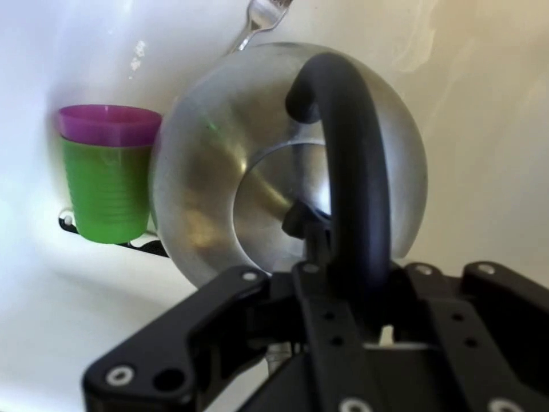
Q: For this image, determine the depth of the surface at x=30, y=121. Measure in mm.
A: About 323 millimetres
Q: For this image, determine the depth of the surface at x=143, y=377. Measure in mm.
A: About 83 millimetres
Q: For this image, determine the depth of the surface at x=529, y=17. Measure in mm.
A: About 364 millimetres
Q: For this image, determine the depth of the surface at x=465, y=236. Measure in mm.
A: About 400 millimetres
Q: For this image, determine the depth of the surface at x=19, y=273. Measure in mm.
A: About 331 millimetres
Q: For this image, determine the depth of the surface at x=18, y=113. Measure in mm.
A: About 309 millimetres
